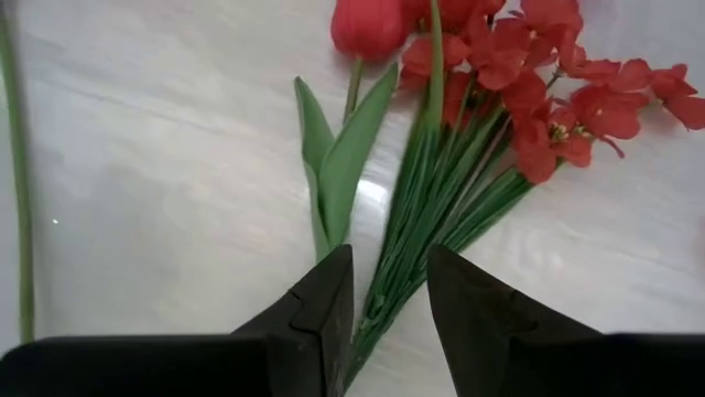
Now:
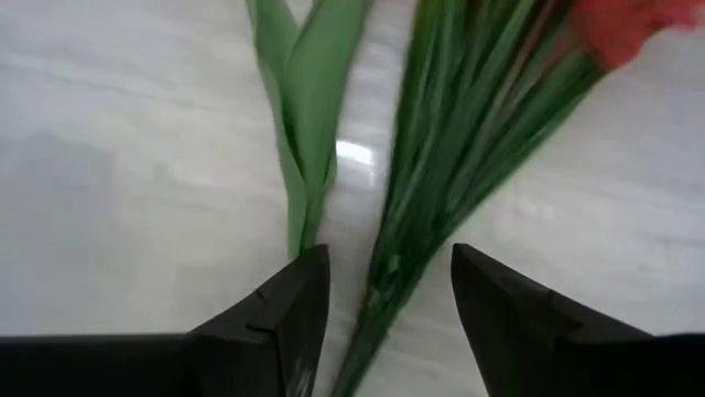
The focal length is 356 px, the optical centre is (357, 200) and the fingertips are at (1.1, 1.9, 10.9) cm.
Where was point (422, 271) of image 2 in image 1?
[401, 305]
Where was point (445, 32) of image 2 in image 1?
[425, 151]
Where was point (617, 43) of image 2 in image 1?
[535, 170]
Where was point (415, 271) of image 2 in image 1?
[396, 306]
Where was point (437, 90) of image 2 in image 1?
[416, 190]
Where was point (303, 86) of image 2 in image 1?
[332, 180]
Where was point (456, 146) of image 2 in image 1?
[427, 227]
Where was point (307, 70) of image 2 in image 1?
[336, 169]
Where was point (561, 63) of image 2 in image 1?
[505, 174]
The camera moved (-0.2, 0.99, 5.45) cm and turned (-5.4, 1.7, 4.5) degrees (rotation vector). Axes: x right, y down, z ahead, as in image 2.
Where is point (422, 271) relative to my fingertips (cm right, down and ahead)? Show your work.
Match in image 1: (401, 305)
Lens distortion: small
Without the rotation = (401, 305) rotated by (5.4, -1.7, -4.5) degrees = (396, 266)
Disparity in x = 396 - 422 = -26 px
Pixels from centre = 396 - 357 = 39 px
Depth = (focal length × move right - pixels from centre × move ahead) / disparity = (356 × (-0.2) - 39 × 5.45) / (-26) = (-71.2 - 212.55) / (-26) = -283.75 / (-26) = 10.9 cm
Right of the camera = (x - centre x) × depth / focal length = (422 - 357) × 10.9 / 356 = 2.0 cm
Down from the camera = (y - centre y) × depth / focal length = (271 - 200) × 10.9 / 356 = 2.2 cm
From the fingertips = (right, down, depth) - fingertips = (2.0, 2.2, 10.9) - (1.1, 1.9, 10.9) = (0.9, 0.3, 0.0) cm
Would the fingertips close on that exact spot? yes
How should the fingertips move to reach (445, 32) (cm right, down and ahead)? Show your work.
Match in image 1: (425, 151)
Lens distortion: small
Without the rotation = (425, 151) rotated by (5.4, -1.7, -4.5) degrees = (410, 112)
Disparity in y = 112 - 32 = 80 px
Pixels from centre = 112 - 200 = -88 px
Depth = (focal length × move down - pixels from centre × move ahead) / disparity = (356 × 0.99 - (-88) × 5.45) / 80 = (352.44 - (-479.6)) / 80 = 832.04 / 80 = 10.4 cm
Right of the camera = (x - centre x) × depth / focal length = (445 - 357) × 10.4 / 356 = 2.6 cm
Down from the camera = (y - centre y) × depth / focal length = (32 - 200) × 10.4 / 356 = -4.9 cm
From the fingertips = (right, down, depth) - fingertips = (2.6, -4.9, 10.4) - (1.1, 1.9, 10.9) = (1.5, -6.8, -0.5) cm
Would the fingertips close on that exact spot? no
